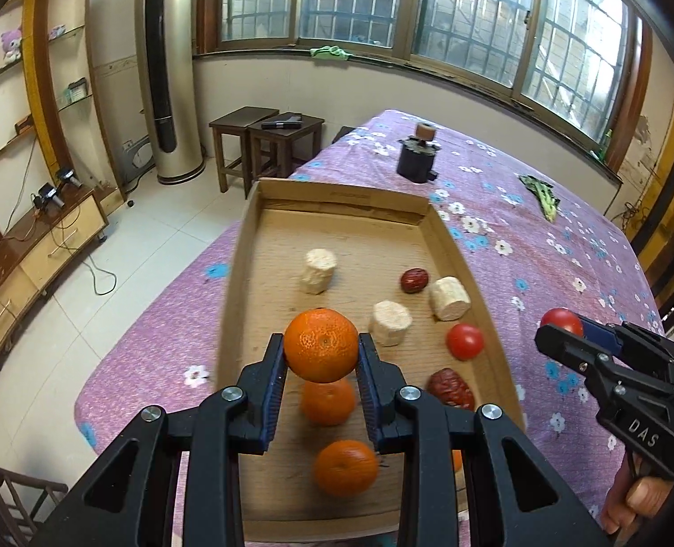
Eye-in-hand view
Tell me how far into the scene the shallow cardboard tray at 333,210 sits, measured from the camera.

305 millimetres.

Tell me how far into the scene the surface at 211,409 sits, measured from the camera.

68 millimetres.

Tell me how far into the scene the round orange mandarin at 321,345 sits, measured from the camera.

102 millimetres.

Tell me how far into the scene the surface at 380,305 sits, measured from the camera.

206 millimetres.

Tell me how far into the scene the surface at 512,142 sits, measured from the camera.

1059 millimetres.

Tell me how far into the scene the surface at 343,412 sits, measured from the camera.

150 millimetres.

